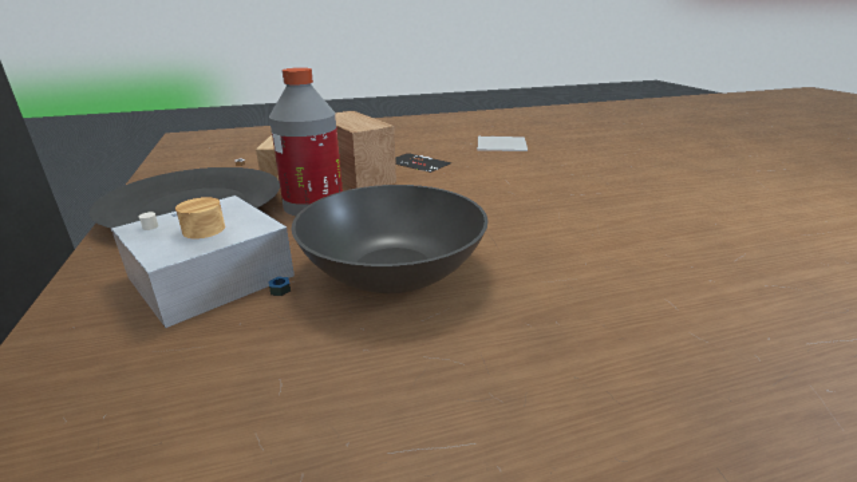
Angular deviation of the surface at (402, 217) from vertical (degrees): 40
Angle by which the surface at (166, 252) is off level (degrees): 0
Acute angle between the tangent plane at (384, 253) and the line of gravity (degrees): 89
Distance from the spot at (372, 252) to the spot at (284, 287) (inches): 4
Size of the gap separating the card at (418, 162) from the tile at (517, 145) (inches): 3
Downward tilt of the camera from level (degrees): 27
